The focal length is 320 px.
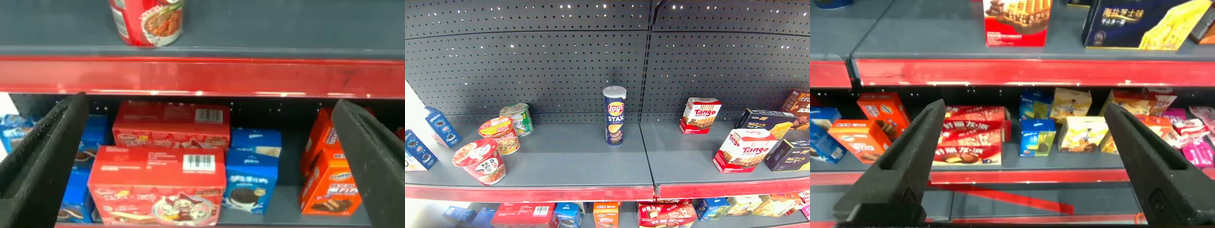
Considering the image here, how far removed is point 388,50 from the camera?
0.347 metres

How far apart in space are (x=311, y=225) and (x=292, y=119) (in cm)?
26.1

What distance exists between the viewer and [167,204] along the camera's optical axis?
0.544 m

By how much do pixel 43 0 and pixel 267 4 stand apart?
284 millimetres

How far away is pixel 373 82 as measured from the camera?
34.8 cm

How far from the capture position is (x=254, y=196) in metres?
0.605

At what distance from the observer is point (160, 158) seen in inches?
21.63

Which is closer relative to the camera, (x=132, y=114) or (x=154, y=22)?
(x=154, y=22)

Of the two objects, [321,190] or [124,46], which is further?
[321,190]

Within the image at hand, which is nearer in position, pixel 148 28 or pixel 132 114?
pixel 148 28

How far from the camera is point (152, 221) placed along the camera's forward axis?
582 mm

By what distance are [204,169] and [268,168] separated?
0.393 feet

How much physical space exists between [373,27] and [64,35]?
13.92 inches

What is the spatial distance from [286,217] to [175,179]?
0.881 ft

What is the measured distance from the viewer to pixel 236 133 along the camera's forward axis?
0.616 metres

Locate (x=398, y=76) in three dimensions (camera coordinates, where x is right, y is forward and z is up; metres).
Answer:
(0.207, 0.346, 0.039)

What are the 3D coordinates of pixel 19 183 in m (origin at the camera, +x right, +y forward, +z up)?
(-0.049, 0.081, -0.019)

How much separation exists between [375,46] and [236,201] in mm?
382

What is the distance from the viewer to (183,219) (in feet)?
1.909

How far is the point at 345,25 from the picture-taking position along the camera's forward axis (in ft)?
1.256

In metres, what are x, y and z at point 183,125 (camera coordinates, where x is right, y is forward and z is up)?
(-0.037, 0.606, -0.022)
